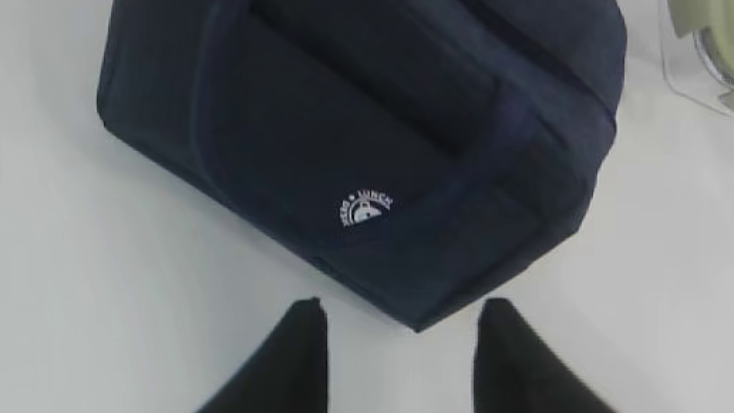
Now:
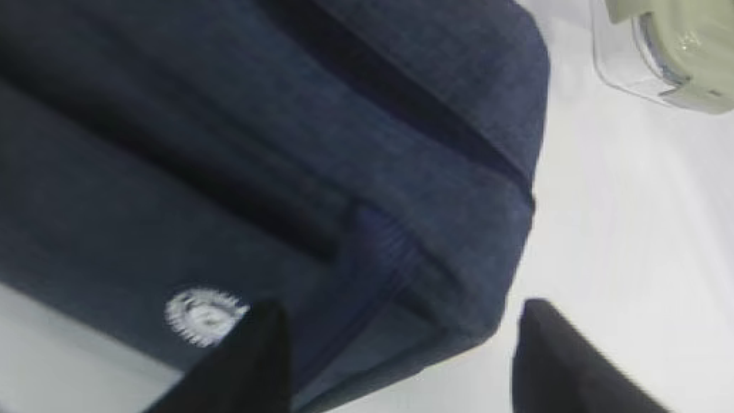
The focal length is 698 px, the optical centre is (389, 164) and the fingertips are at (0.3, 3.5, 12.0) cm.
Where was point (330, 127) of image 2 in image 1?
[478, 43]
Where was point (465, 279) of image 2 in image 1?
[570, 143]
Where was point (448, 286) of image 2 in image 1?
[558, 146]
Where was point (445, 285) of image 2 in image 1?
[556, 145]
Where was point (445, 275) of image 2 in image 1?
[556, 139]
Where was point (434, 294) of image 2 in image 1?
[547, 155]
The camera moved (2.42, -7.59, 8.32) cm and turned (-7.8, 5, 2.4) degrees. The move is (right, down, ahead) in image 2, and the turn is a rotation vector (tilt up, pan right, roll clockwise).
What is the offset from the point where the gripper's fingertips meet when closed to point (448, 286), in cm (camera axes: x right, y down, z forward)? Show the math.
In image 1: (558, 146)
Lens distortion: small
Without the rotation = (558, 146) rotated by (7.8, -5, -2.4) degrees = (494, 45)
Disparity in y = 45 - 286 = -241 px
Pixels from centre = 45 - 164 = -119 px
Depth = (focal length * move down - pixels from centre * move ahead) / disparity = (698 * (-7.59) - (-119) * 8.32) / (-241) = (-5297.82 - (-990.08)) / (-241) = -4307.74 / (-241) = 17.9 cm
Right of the camera = (x - centre x) * depth / focal length = (448 - 389) * 17.9 / 698 = 1.5 cm
Down from the camera = (y - centre y) * depth / focal length = (286 - 164) * 17.9 / 698 = 3.1 cm
Offset = (right, down, depth) - fingertips = (1.5, 3.1, 17.9) - (0.3, 3.5, 12.0) = (1.2, -0.4, 5.9) cm
Would closing now pinch that exact spot? no
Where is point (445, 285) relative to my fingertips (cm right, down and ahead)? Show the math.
In image 1: (556, 145)
Lens distortion: small
Without the rotation = (556, 145) rotated by (7.8, -5, -2.4) degrees = (492, 44)
Disparity in y = 44 - 285 = -241 px
Pixels from centre = 44 - 164 = -120 px
Depth = (focal length * move down - pixels from centre * move ahead) / disparity = (698 * (-7.59) - (-120) * 8.32) / (-241) = (-5297.82 - (-998.4)) / (-241) = -4299.42 / (-241) = 17.8 cm
Right of the camera = (x - centre x) * depth / focal length = (445 - 389) * 17.8 / 698 = 1.4 cm
Down from the camera = (y - centre y) * depth / focal length = (285 - 164) * 17.8 / 698 = 3.1 cm
Offset = (right, down, depth) - fingertips = (1.4, 3.1, 17.8) - (0.3, 3.5, 12.0) = (1.1, -0.4, 5.8) cm
Would closing now pinch that exact spot? no
